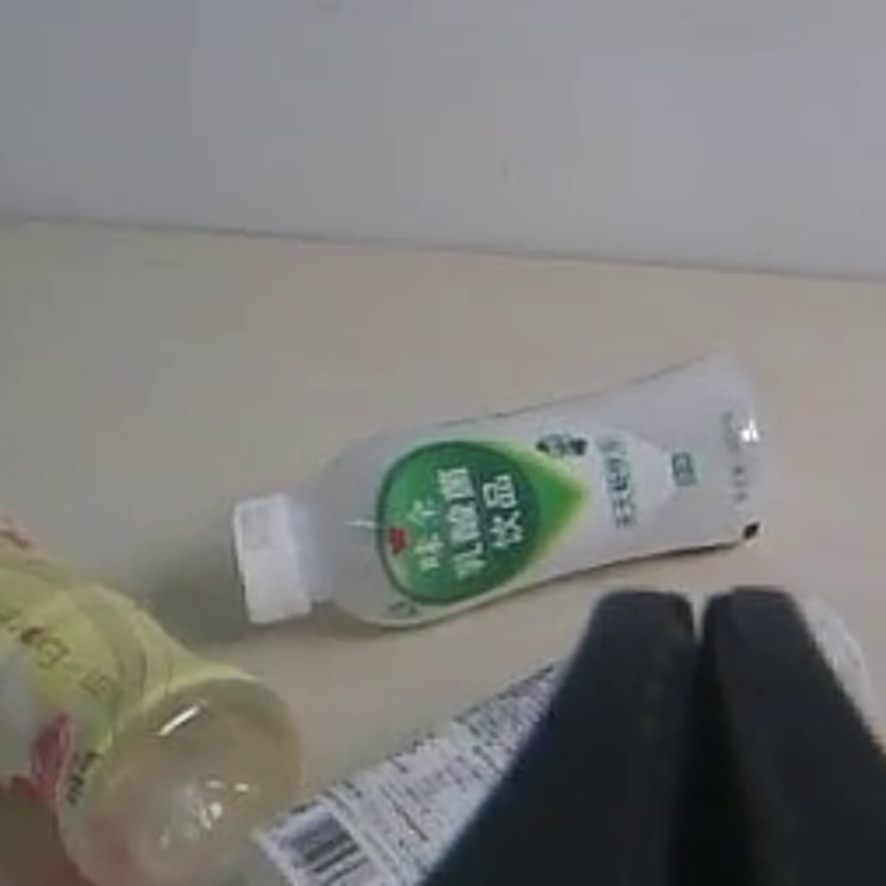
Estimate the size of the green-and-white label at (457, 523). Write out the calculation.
Real size: about 6.0 cm
Opposite edges: (379, 523), (569, 523)
Size in the image = 569 - 379 = 190 px
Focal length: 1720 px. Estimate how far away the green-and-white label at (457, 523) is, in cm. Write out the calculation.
Depth = focal length * real size / size in the image = 1720 * 6.0 / 190 = 54.3 cm
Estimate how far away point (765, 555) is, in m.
0.604
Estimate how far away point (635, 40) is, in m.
0.767
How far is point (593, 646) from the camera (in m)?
0.106
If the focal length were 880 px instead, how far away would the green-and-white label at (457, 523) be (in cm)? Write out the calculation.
Depth = focal length * real size / size in the image = 880 * 6.0 / 190 = 27.8 cm
